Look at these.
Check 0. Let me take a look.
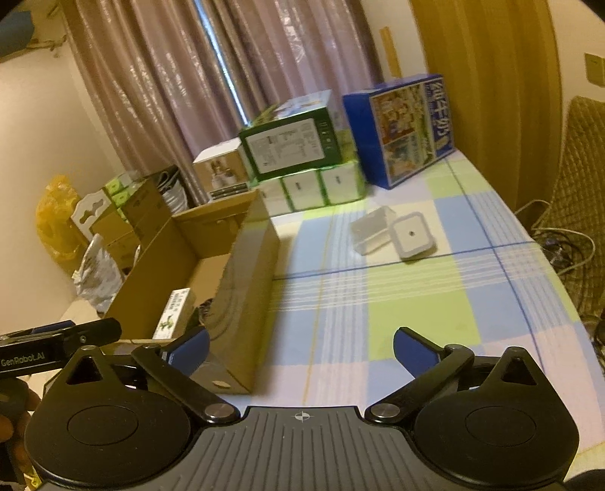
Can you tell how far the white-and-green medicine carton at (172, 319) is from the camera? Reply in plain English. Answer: The white-and-green medicine carton at (172, 319) appears at a camera distance of 415 mm.
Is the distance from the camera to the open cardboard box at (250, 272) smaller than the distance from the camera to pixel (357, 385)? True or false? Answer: False.
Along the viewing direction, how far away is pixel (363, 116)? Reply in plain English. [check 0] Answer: Pixel (363, 116) has a depth from the camera of 537 mm.
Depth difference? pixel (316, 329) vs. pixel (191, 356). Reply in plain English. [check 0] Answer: Relative to the camera, pixel (316, 329) is deeper than pixel (191, 356) by 299 mm.
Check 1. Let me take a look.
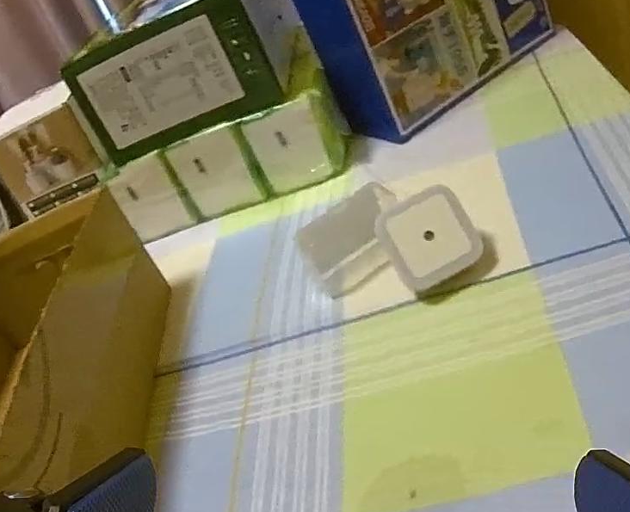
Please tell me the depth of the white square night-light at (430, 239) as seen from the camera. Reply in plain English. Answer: Measured from the camera, the white square night-light at (430, 239) is 462 mm away.
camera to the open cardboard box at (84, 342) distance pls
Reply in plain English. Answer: The estimated depth of the open cardboard box at (84, 342) from the camera is 437 mm.
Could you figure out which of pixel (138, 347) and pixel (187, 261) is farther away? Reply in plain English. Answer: Seen from the camera, of pixel (138, 347) and pixel (187, 261) the further one is pixel (187, 261).
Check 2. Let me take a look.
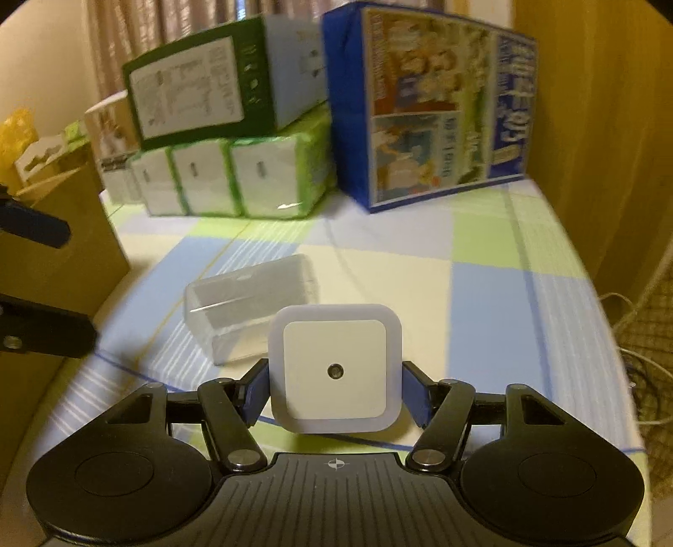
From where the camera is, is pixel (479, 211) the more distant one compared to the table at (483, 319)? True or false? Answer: True.
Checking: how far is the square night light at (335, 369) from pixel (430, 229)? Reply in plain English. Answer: From the square night light at (335, 369) to pixel (430, 229) it is 227 mm.
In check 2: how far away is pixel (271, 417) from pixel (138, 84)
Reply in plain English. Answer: The estimated distance from pixel (271, 417) to pixel (138, 84) is 382 mm.
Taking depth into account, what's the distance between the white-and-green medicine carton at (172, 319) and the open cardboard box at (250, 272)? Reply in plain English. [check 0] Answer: The distance separating the white-and-green medicine carton at (172, 319) and the open cardboard box at (250, 272) is roughly 151 mm.
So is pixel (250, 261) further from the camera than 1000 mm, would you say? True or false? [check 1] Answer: False.
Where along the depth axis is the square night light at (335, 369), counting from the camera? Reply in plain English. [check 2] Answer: The distance between the lens and the square night light at (335, 369) is 133 mm.
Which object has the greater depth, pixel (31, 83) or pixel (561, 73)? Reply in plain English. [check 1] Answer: Of pixel (31, 83) and pixel (561, 73), the more distant from the viewpoint is pixel (31, 83).
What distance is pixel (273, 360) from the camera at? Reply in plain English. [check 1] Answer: Pixel (273, 360) appears at a camera distance of 490 mm.
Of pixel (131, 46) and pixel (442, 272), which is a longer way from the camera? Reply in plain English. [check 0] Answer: Looking at pixel (131, 46) and pixel (442, 272), the one further back is pixel (131, 46).
